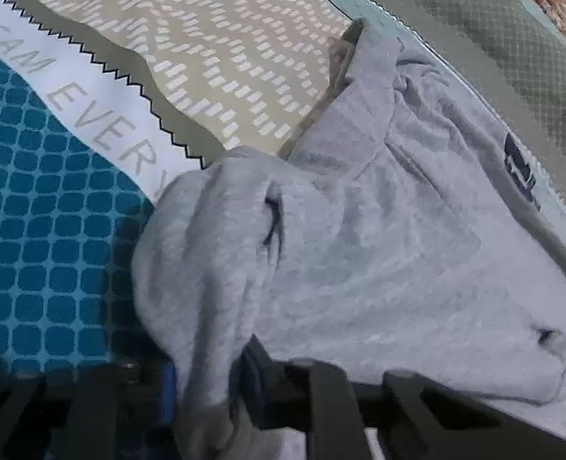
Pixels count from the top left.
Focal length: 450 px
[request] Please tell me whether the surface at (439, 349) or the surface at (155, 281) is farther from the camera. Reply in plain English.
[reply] the surface at (439, 349)
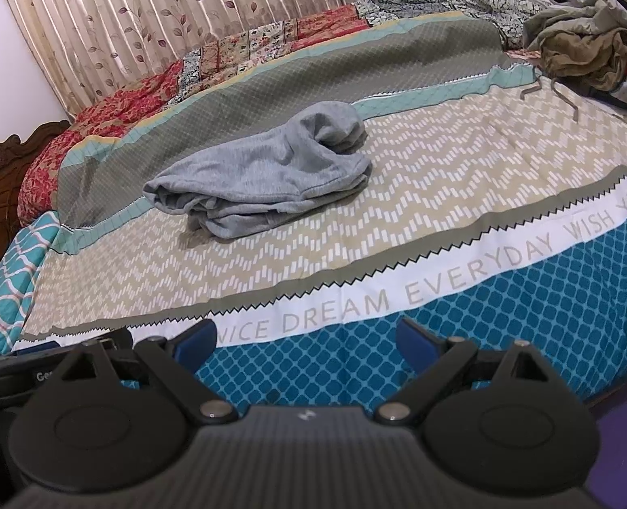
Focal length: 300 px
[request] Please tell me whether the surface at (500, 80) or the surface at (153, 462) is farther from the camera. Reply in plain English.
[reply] the surface at (500, 80)
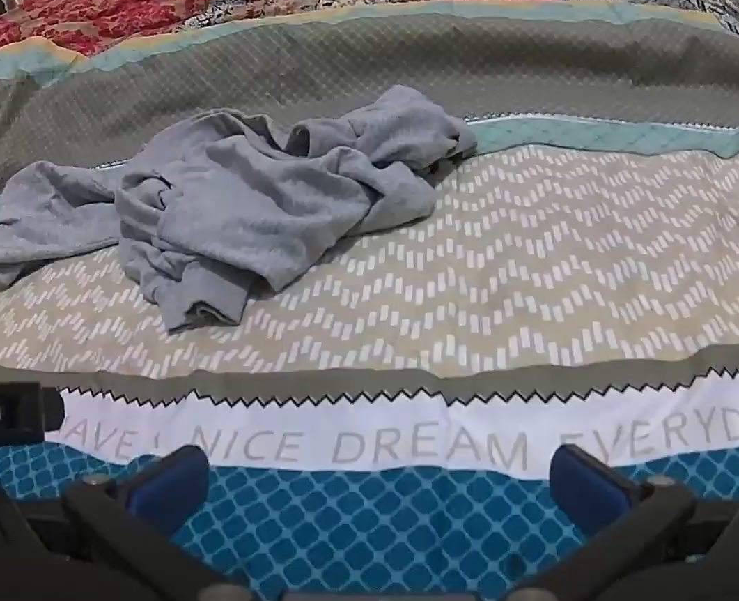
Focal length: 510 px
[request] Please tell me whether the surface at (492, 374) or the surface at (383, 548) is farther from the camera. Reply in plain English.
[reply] the surface at (492, 374)
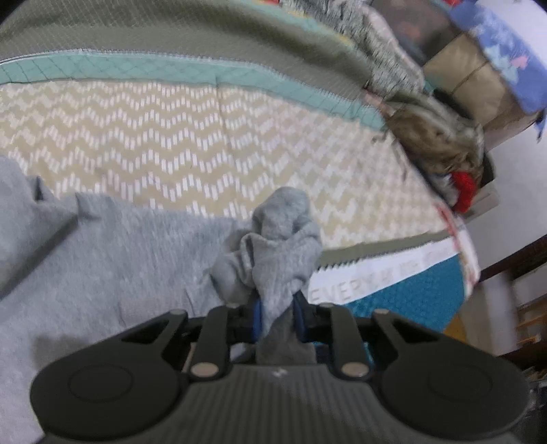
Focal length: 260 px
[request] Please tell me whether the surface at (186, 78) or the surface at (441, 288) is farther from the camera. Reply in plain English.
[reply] the surface at (441, 288)
